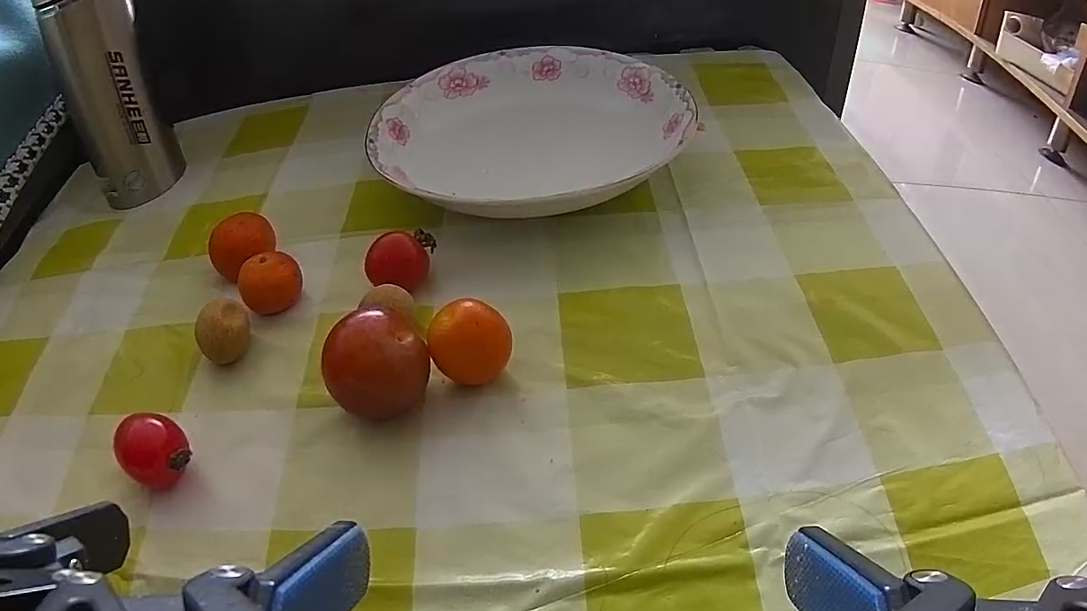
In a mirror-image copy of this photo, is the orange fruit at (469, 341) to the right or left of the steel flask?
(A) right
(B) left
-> B
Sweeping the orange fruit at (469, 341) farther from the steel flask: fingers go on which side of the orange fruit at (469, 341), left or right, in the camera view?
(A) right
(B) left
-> B
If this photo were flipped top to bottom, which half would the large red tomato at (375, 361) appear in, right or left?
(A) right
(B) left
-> B
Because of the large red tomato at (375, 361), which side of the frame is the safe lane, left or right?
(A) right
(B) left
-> A
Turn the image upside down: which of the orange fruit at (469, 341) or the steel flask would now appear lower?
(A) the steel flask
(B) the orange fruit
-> A
